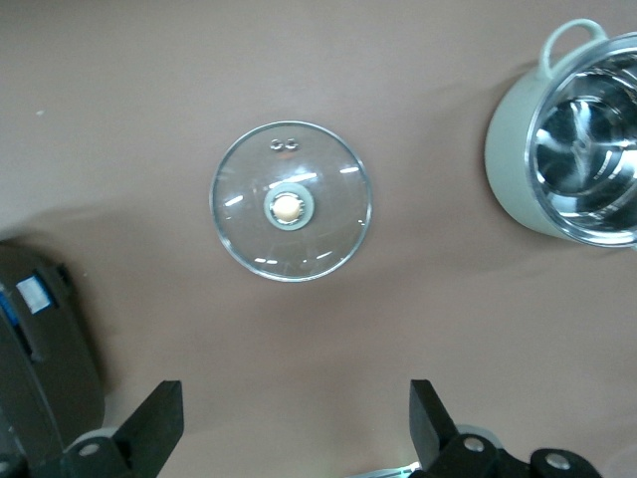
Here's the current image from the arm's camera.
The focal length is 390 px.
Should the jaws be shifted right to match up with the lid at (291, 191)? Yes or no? no
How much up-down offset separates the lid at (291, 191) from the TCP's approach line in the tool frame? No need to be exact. Moving 101 mm up aligns it.
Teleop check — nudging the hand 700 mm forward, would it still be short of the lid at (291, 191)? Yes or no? no
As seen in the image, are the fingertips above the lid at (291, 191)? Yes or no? No.
